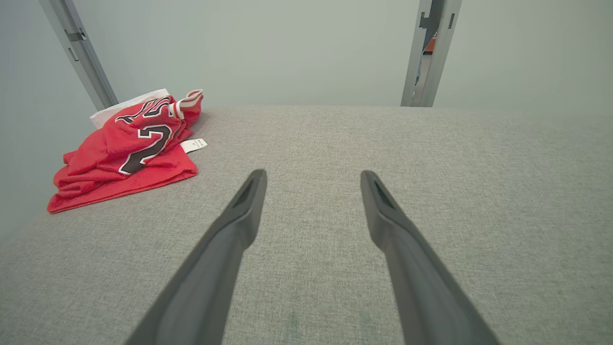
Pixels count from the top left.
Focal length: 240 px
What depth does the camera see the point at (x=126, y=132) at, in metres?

~0.286m

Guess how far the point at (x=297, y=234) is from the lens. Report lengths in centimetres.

~20.7cm

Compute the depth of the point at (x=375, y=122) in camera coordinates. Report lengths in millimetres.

~367mm

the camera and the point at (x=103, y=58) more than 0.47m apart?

Yes

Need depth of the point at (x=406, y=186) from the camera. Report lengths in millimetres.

~244mm

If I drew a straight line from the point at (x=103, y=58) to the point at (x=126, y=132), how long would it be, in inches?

~25.7in

